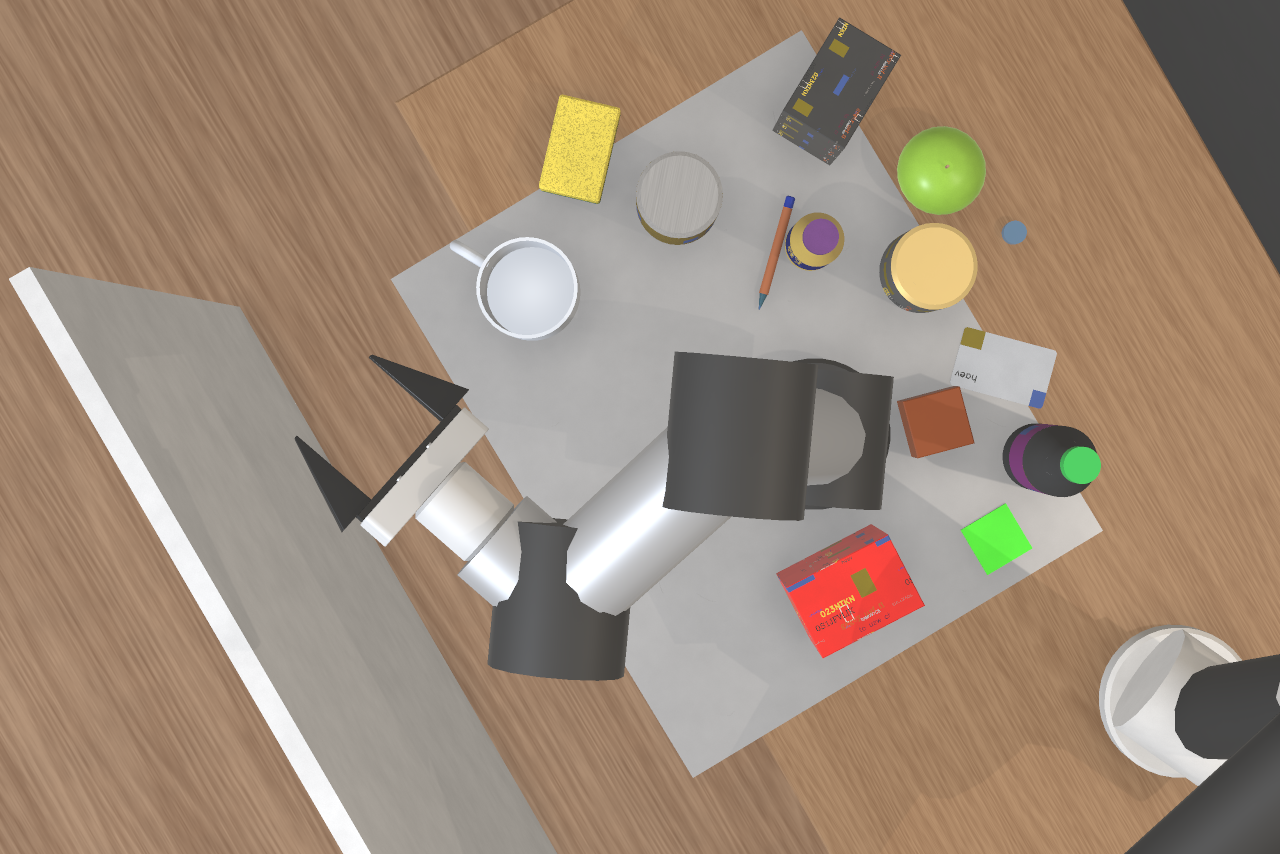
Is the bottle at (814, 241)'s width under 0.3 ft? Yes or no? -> Yes
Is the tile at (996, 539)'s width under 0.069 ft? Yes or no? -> No
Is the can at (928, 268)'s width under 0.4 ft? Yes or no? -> Yes
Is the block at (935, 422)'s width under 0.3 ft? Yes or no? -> Yes
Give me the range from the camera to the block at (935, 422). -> About 7.0 ft
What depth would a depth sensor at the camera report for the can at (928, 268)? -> About 6.8 ft
